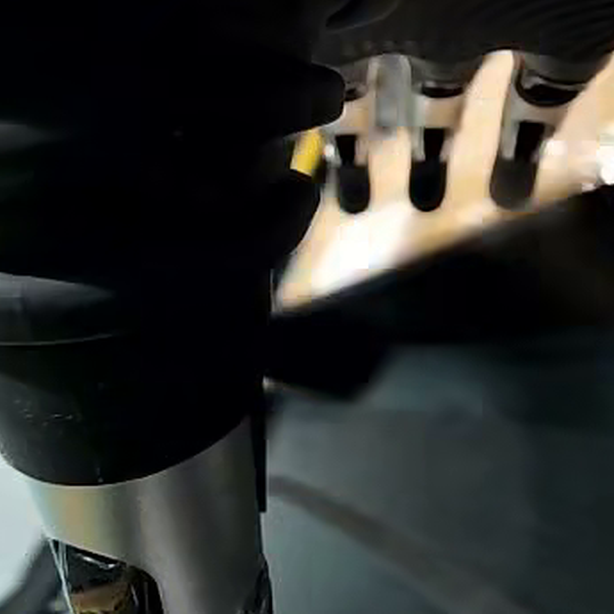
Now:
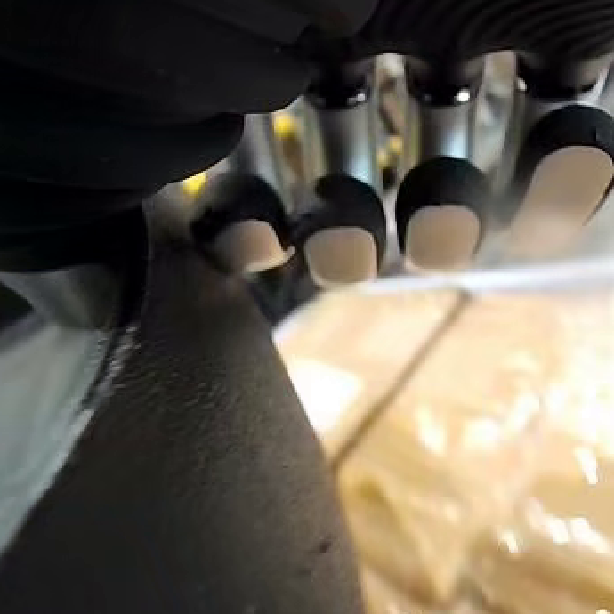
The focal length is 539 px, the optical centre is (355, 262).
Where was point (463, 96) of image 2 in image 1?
on the gripper
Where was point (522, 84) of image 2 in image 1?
on the gripper
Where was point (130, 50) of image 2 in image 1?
on the gripper
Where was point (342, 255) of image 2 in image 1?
moved
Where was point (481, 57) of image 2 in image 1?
on the gripper
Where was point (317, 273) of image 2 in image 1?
moved
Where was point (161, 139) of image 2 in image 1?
on the gripper
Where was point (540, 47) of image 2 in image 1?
on the gripper
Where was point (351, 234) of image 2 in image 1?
moved
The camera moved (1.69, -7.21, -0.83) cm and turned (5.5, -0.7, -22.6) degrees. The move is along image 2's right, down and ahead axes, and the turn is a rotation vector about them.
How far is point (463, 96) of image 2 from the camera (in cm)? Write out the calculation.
Match in image 1: it moves with the camera, so can't triangulate
Estimated depth ≈ 9.7 cm
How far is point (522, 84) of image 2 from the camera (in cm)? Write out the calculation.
Match in image 1: it moves with the camera, so can't triangulate
Estimated depth ≈ 9.3 cm
